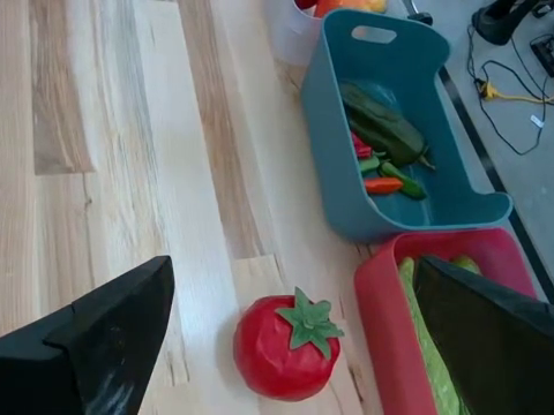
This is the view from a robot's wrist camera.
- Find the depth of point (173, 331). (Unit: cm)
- 25.7 cm
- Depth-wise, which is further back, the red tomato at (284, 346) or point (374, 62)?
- point (374, 62)
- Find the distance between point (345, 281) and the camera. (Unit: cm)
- 32.1 cm
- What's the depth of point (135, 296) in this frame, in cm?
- 8.0 cm
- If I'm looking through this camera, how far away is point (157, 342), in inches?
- 3.6 in
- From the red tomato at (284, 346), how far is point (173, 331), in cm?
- 8.5 cm
